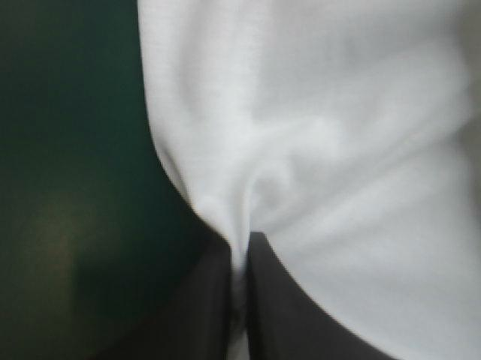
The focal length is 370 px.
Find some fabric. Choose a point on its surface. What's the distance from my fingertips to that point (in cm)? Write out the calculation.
Where the fingertips would meet: pixel (242, 259), depth ≈ 12.0 cm
Fabric: pixel (306, 118), depth ≈ 11.2 cm
Ahead = object depth - fingertip depth = 11.2 - 12.0 = -0.8 cm
Right of the fingertips ≈ 1.9 cm
Down from the fingertips ≈ -4.5 cm
Distance = sqrt(ahead^2 + right^2 + down^2) = sqrt((-0.8)^2 + 1.9^2 + (-4.5)^2) = 4.9 cm
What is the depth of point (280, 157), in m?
0.110
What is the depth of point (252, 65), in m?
0.110
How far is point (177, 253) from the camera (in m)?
0.117
